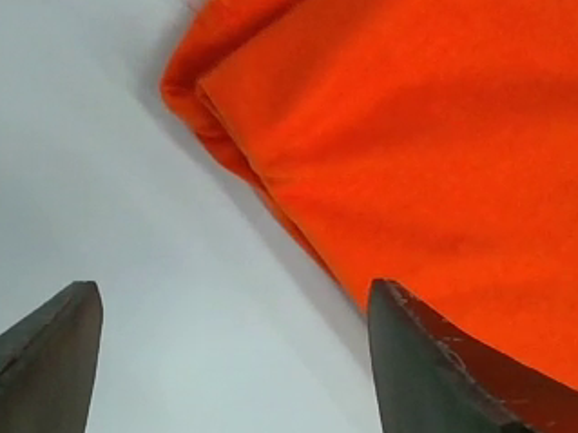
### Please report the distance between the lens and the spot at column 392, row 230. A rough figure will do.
The camera is 25 cm from the spot at column 392, row 230.

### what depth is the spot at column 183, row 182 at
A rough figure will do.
That's 23 cm.

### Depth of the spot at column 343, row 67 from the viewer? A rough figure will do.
Estimated at 23 cm.

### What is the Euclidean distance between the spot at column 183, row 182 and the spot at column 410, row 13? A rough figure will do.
Straight line: 9 cm.

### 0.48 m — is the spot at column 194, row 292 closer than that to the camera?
yes

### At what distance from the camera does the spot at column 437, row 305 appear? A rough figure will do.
It's 25 cm away.

